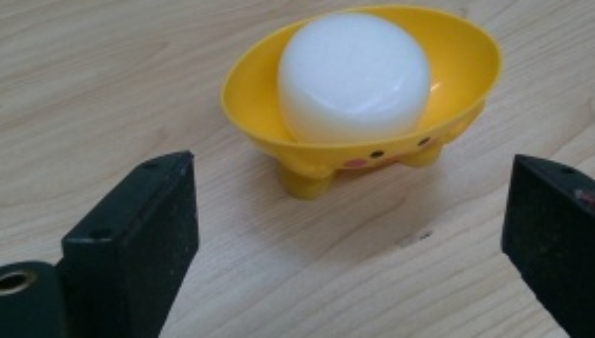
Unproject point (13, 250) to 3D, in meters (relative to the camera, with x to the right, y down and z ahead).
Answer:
(-0.130, 0.037, 0.212)

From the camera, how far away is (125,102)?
0.838ft

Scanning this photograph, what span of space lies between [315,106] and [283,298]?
86 millimetres

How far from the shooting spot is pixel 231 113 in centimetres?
18.9

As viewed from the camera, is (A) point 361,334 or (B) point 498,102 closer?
(A) point 361,334

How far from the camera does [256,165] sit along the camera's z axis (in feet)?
0.777

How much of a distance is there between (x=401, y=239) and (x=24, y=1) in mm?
277

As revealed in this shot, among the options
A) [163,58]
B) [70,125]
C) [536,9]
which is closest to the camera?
[70,125]

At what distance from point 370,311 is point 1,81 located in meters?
0.238

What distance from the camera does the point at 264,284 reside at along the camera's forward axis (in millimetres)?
207

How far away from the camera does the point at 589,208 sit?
7.5cm

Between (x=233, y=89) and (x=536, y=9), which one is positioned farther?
(x=536, y=9)

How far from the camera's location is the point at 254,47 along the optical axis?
0.201 m

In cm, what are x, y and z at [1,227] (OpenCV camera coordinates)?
(-13.9, 2.7, 21.7)

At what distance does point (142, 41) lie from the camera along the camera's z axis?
27.9 centimetres

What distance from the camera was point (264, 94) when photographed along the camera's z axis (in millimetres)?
210

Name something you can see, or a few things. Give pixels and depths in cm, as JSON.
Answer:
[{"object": "wooden table", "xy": [17, 62], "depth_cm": 26.8}, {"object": "yellow bowl", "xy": [461, 62], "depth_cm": 21.8}, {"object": "white rounded block", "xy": [351, 79], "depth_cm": 18.2}]

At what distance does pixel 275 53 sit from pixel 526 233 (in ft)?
0.476
